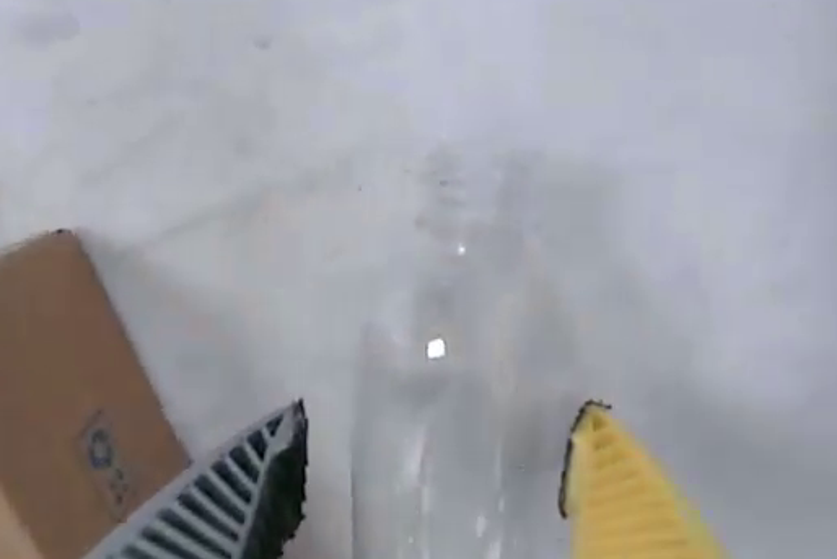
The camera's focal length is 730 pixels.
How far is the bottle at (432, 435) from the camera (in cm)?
16.6
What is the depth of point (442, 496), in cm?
17.1
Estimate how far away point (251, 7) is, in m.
0.14
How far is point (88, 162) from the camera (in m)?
0.15
